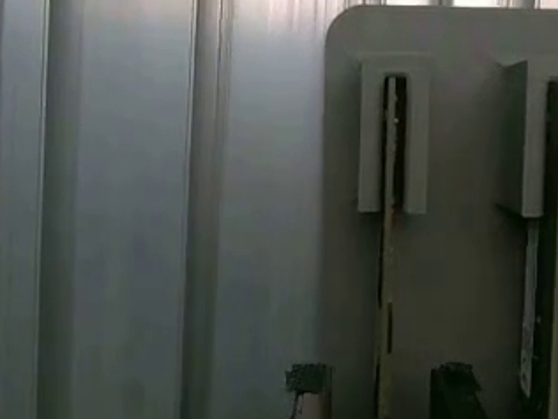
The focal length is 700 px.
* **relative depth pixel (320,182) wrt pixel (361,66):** 1.0 in
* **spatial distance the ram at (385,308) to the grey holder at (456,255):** 1.0 in
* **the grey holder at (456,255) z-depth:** 6.9 in
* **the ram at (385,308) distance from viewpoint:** 6.5 in
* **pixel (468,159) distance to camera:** 6.7 in
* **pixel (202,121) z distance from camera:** 7.3 in
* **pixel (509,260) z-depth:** 6.8 in
